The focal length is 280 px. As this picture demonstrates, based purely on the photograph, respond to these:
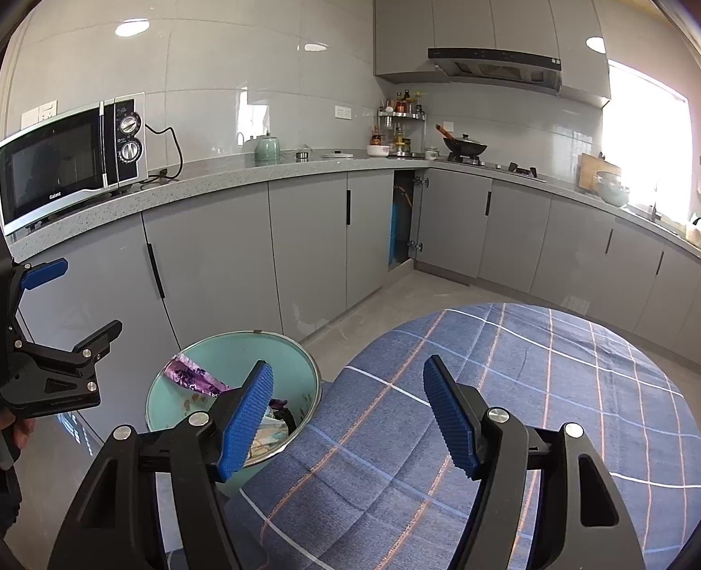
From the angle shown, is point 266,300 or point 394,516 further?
point 266,300

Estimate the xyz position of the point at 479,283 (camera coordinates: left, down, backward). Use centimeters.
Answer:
(-86.4, -1.5, -175.1)

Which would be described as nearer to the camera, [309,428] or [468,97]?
[309,428]

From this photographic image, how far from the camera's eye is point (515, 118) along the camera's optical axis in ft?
5.18

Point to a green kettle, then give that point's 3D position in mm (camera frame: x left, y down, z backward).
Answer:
(268, 149), at (404, -675, -1237)

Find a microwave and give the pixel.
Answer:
[70, 160]

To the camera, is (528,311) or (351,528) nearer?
(351,528)

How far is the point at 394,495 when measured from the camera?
0.564 feet

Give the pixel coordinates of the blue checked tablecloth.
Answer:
[508, 380]

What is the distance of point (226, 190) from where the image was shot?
0.68 m

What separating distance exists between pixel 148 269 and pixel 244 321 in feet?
1.26

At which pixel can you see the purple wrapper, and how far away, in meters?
(188, 376), 0.319 meters

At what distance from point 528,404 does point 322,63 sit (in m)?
1.96

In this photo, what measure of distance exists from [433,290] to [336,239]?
2.786ft

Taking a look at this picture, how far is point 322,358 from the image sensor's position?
3.884 ft

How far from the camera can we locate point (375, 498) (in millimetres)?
169

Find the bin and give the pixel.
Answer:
[239,357]

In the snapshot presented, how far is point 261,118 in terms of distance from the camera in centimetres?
125.3

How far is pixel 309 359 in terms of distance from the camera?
33.2cm

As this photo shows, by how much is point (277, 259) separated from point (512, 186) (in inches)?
54.00

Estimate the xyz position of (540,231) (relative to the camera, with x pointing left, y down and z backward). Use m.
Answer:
(-1.126, -0.321, -1.372)

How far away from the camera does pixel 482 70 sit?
4.748 feet

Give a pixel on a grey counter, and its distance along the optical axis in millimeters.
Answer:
(239, 170), 669 millimeters
